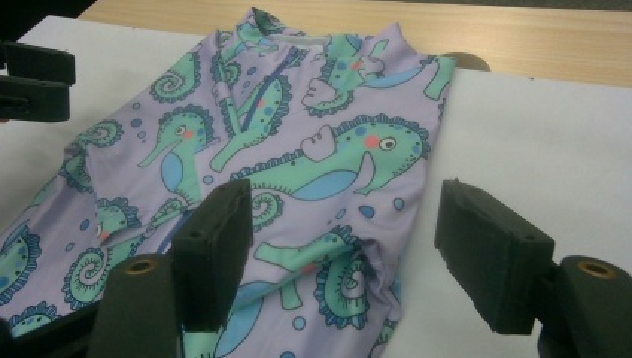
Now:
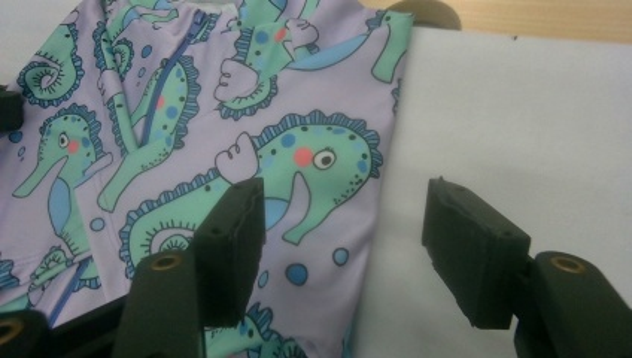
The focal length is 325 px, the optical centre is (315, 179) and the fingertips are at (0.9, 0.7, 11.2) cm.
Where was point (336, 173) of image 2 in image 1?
[396, 153]
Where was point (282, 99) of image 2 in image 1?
[356, 105]
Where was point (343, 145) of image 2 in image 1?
[401, 136]
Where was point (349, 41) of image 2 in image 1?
[408, 71]
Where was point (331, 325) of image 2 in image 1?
[392, 243]
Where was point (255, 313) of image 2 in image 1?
[337, 230]
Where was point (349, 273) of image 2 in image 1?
[405, 216]
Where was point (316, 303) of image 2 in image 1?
[381, 228]
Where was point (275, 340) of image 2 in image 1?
[353, 242]
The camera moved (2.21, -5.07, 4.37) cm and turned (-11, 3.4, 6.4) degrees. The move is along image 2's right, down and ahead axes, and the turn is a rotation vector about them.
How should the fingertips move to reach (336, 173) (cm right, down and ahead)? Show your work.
Match in image 1: (396, 153)
Lens distortion: small
Without the rotation = (396, 153) rotated by (11, -3.4, -6.4) degrees = (371, 81)
Parallax in y = 81 - 173 = -92 px
Pixels from centre = 81 - 179 = -98 px
Depth = (focal length * move down - pixels from centre * move ahead) / parallax = (325 * (-5.07) - (-98) * 4.37) / (-92) = (-1647.75 - (-428.26)) / (-92) = -1219.49 / (-92) = 13.3 cm
Right of the camera = (x - centre x) * depth / focal length = (336 - 315) * 13.3 / 325 = 0.9 cm
Down from the camera = (y - centre y) * depth / focal length = (173 - 179) * 13.3 / 325 = -0.2 cm
Offset = (right, down, depth) - fingertips = (0.9, -0.2, 13.3) - (0.9, 0.7, 11.2) = (0.0, -0.9, 2.1) cm
Is that point where the fingertips would close? no
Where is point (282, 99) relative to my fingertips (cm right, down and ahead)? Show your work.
Match in image 1: (356, 105)
Lens distortion: small
Without the rotation = (356, 105) rotated by (11, -3.4, -6.4) degrees = (326, 33)
Parallax in y = 33 - 99 = -66 px
Pixels from centre = 33 - 179 = -146 px
Depth = (focal length * move down - pixels from centre * move ahead) / parallax = (325 * (-5.07) - (-146) * 4.37) / (-66) = (-1647.75 - (-638.02)) / (-66) = -1009.73 / (-66) = 15.3 cm
Right of the camera = (x - centre x) * depth / focal length = (282 - 315) * 15.3 / 325 = -1.6 cm
Down from the camera = (y - centre y) * depth / focal length = (99 - 179) * 15.3 / 325 = -3.8 cm
Offset = (right, down, depth) - fingertips = (-1.6, -3.8, 15.3) - (0.9, 0.7, 11.2) = (-2.5, -4.5, 4.1) cm
Is that point where the fingertips would close? no
